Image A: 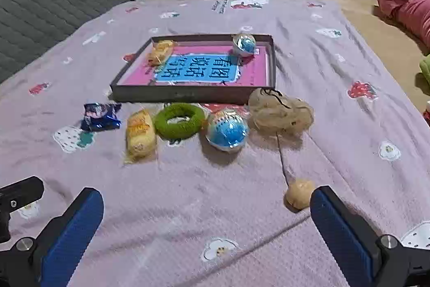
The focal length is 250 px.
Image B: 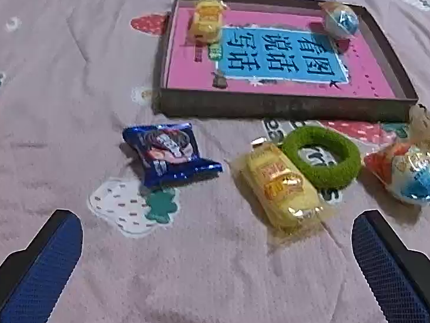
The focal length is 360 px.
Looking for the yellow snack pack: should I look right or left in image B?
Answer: Right
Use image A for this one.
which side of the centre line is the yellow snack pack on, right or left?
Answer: Left
